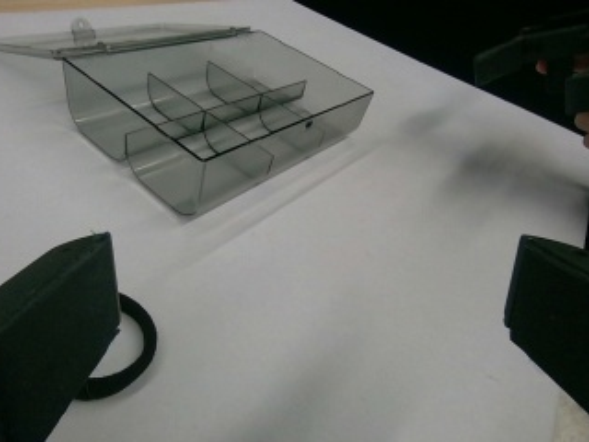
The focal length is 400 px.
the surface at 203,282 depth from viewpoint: 20 centimetres
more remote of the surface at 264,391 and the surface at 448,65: the surface at 448,65
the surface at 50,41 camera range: 33 centimetres
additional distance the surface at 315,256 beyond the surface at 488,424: 5 centimetres
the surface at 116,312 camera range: 8 centimetres
